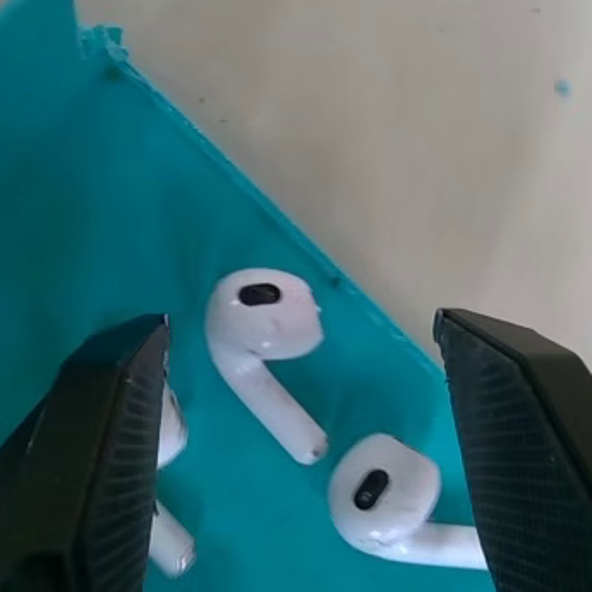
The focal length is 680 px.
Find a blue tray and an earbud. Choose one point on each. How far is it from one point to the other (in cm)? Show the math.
Blue tray: pixel (60, 175), depth ≈ 11.0 cm
Earbud: pixel (385, 486), depth ≈ 10.6 cm
Offset in the image plane ≈ 7.1 cm
Depth offset = 11.0 - 10.6 = 0.4 cm
Total distance = √(offset in the image plane² + depth offset²) = √(7.1² + 0.4²) = 7.1 cm
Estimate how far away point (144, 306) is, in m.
0.111
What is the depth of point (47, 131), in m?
0.109
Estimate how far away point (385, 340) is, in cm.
11.7
